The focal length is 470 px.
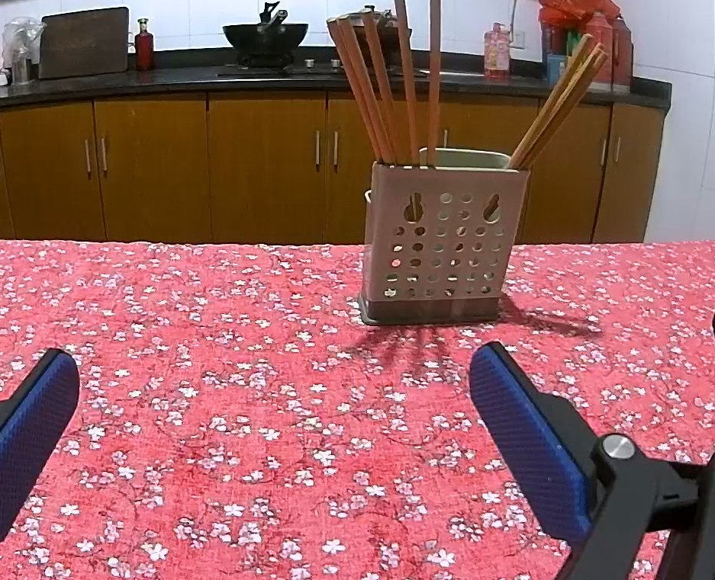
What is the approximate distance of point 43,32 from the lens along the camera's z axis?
1.45 meters

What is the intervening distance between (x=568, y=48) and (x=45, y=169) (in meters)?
2.33

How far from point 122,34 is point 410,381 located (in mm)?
1935

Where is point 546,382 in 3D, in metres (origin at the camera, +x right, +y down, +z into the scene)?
(0.153, 0.078, 0.354)

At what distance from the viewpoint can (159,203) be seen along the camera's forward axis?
1.44 meters

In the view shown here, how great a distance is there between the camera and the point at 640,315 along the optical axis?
0.45m

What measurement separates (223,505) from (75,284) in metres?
0.31

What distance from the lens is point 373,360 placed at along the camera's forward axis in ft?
1.22

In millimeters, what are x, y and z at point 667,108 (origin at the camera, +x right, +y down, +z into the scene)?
(1452, -724, 1684)

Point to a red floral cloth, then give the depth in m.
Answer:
[246, 406], 0.313 m

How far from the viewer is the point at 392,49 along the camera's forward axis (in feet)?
5.22

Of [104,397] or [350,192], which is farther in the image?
[350,192]

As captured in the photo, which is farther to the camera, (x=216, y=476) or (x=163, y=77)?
(x=163, y=77)

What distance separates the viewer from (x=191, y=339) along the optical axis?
37.2cm

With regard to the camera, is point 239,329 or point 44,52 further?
point 44,52

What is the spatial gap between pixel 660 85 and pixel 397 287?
6.844 feet

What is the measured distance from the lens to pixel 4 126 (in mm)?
1185

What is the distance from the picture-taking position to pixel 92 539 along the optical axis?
0.643 ft
